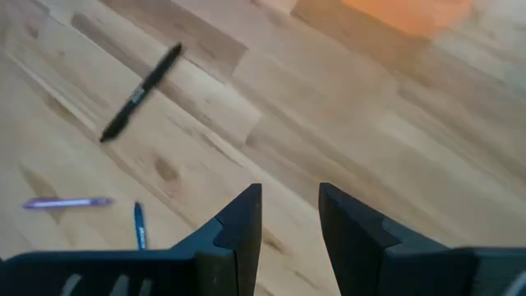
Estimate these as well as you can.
* **the orange bin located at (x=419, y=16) distance along gripper axis (cm):** 14
* **finger alignment to the orange bin (cm):** right: 11, then up: 8
